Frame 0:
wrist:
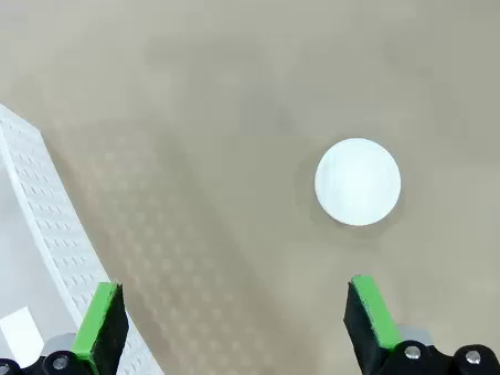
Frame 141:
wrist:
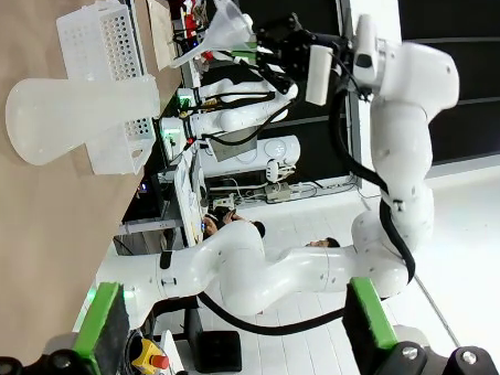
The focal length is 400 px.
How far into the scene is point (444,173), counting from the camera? 498.3 cm
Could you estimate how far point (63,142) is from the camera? 41.7 cm
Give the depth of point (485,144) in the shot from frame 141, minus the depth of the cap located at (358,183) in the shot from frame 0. 475.5 cm
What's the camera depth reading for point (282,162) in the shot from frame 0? 25.3 cm
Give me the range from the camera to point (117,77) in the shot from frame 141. 76.4 cm
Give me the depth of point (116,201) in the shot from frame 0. 25.8 cm
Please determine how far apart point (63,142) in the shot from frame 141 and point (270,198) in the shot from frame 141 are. 479.9 cm
